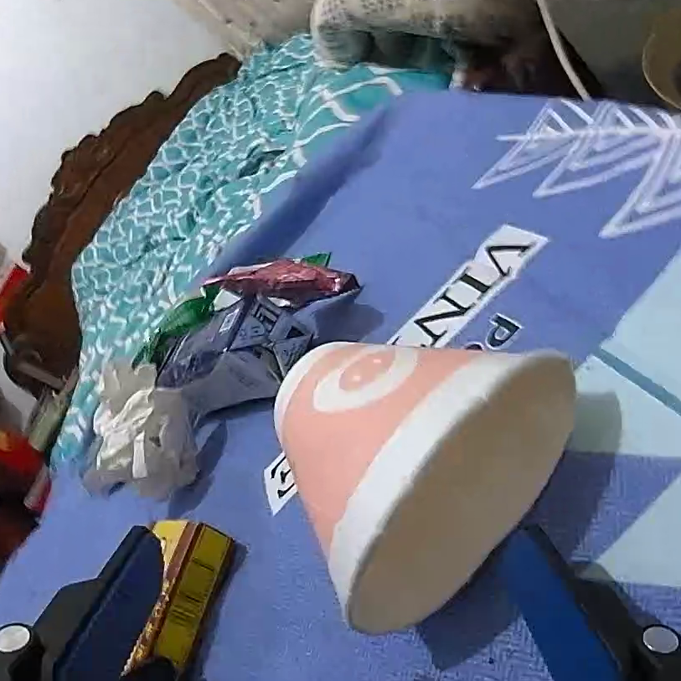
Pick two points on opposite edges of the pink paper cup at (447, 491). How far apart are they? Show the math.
Actual size ~ 6.5 cm
Opposite edges: (296, 486), (539, 495)
Size in pixels = sqrt((539 - 296)**2 + (495 - 486)**2) = 243 px
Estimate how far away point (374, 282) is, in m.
0.294
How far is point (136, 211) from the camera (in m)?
1.849
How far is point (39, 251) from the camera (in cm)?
197.0
